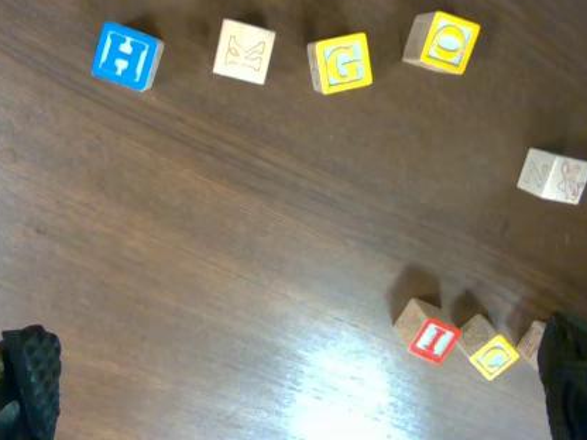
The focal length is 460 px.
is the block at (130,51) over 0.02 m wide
yes
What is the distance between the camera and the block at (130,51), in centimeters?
25.2 cm
